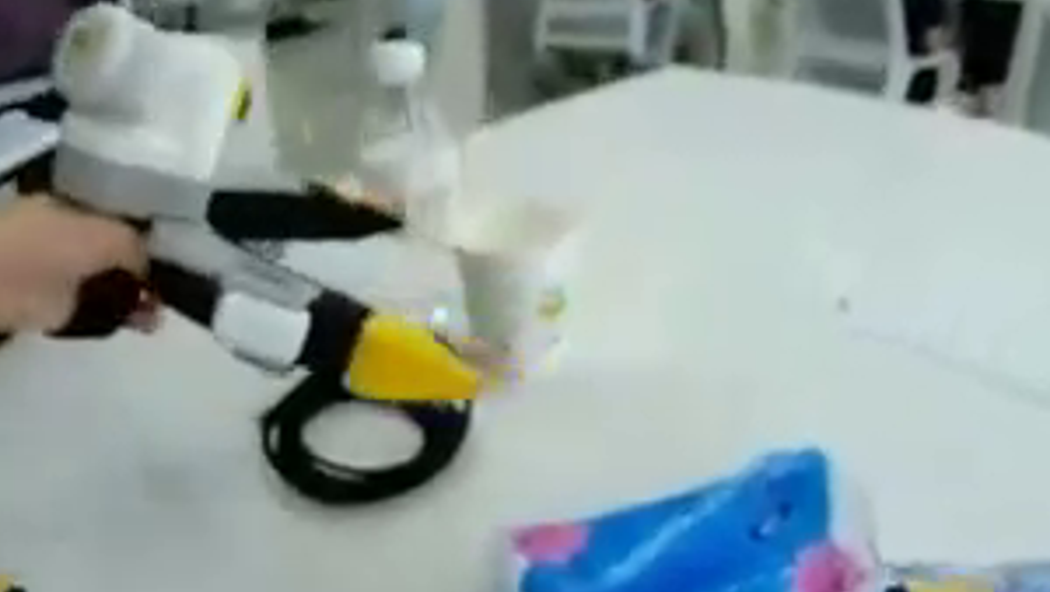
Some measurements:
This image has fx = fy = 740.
**Does the paper cup near [516, 243] measure wider than 5 in across? Reply YES or NO.**
NO

**If I'm looking through this camera, how far away is the paper cup near [516, 243]?**
16.2 in

**Need to know how long the paper cup near [516, 243] is before moving on.**
3.9 in

